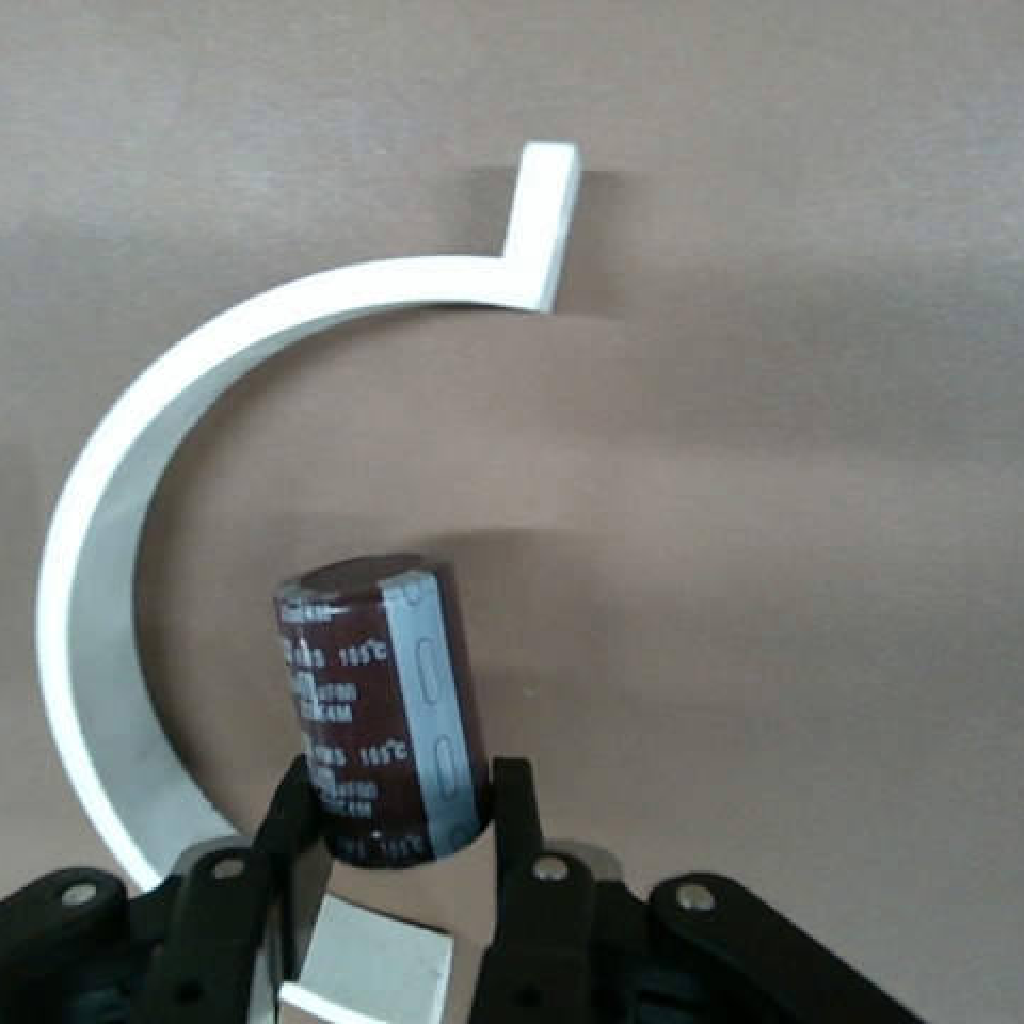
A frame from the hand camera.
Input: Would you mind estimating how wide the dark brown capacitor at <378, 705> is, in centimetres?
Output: ~2.7 centimetres
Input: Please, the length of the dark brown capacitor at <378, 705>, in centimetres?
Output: ~4.9 centimetres
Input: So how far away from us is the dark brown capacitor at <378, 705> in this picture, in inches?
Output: ~4.9 inches
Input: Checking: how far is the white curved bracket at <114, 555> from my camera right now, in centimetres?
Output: ~17.0 centimetres
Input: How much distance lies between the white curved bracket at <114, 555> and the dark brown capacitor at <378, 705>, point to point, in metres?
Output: ~0.077 metres
